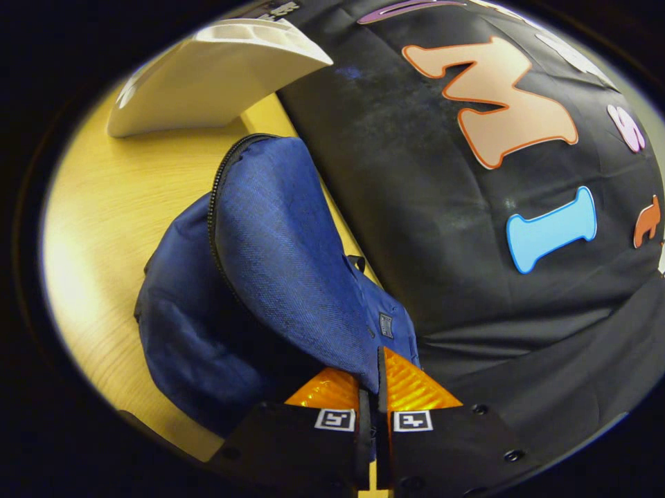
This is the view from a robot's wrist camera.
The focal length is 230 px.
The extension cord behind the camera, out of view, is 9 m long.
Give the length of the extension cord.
9 m
Am I right that point x=432, y=317 is closer to the camera than point x=466, y=208, or not? Return JSON.
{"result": false}
What's the camera depth reading for the black cloth wall at x=451, y=262 (cm)? Return JSON.
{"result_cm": 43.5}
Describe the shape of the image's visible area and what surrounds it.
Round fisheye view with dark edges
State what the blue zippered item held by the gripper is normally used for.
It is normally used for carrying belongings such as books or clothes.
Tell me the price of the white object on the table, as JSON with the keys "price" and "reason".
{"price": null, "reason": "The price can't be told from the photo."}
